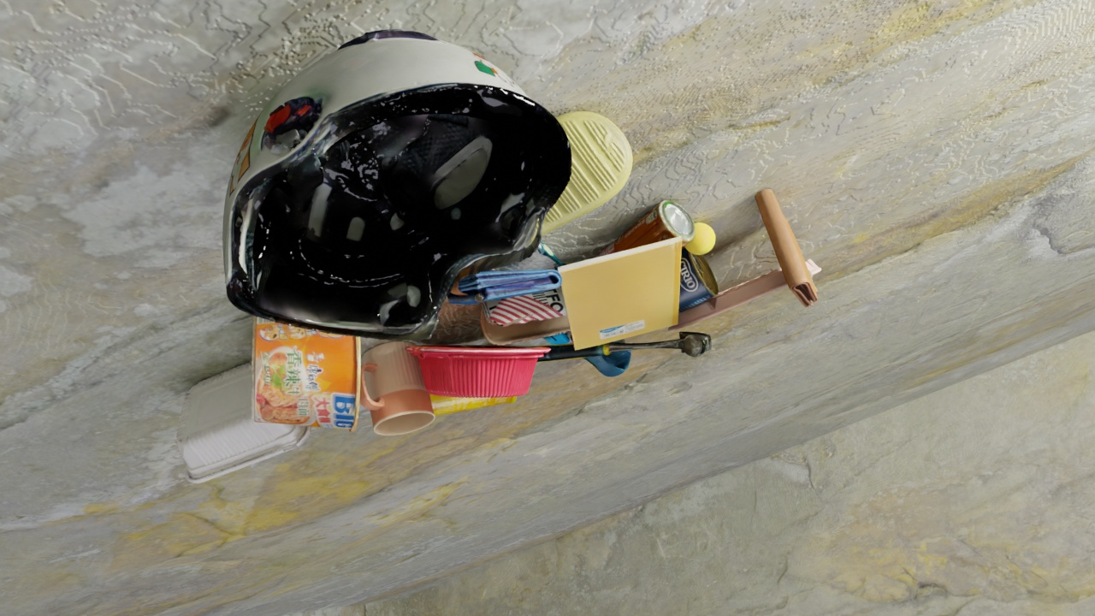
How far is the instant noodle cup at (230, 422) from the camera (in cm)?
97.4
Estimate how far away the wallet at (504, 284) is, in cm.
90.6
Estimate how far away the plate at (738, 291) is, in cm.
112.7
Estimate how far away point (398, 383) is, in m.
1.011
